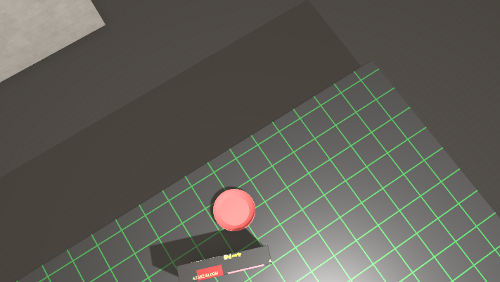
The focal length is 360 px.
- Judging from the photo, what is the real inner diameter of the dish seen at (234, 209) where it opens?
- ~3 in
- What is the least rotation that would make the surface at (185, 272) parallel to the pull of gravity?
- ~90 degrees
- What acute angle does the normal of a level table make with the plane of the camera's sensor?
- ~71 degrees
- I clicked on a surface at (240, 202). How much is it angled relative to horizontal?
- ~0 degrees
